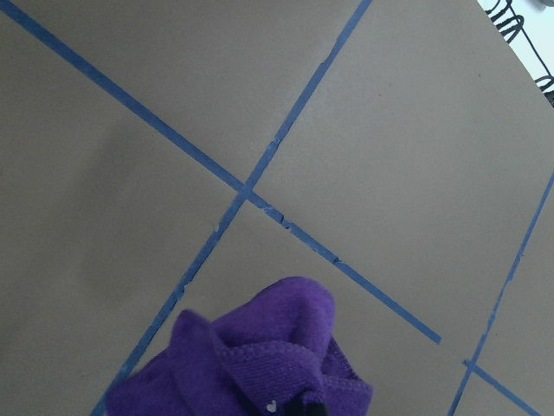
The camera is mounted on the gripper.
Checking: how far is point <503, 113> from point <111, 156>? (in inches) roughly 20.1 inches
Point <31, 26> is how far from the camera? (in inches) roughly 12.0 inches
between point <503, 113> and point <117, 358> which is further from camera point <503, 113>
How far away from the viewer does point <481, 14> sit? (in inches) roughly 21.0 inches
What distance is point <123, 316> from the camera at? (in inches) roughly 13.3 inches
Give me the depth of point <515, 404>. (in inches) roughly 22.8 inches
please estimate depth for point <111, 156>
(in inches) roughly 13.1 inches
